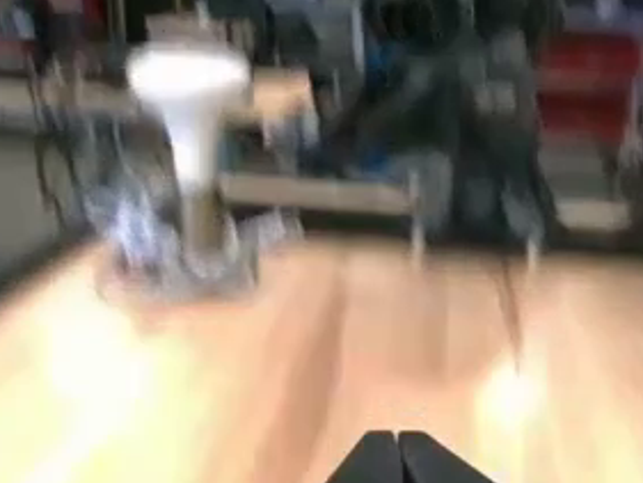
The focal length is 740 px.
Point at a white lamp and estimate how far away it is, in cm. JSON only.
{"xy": [186, 78], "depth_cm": 54.6}
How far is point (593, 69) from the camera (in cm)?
399.0
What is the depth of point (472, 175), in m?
0.695
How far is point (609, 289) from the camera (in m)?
0.633
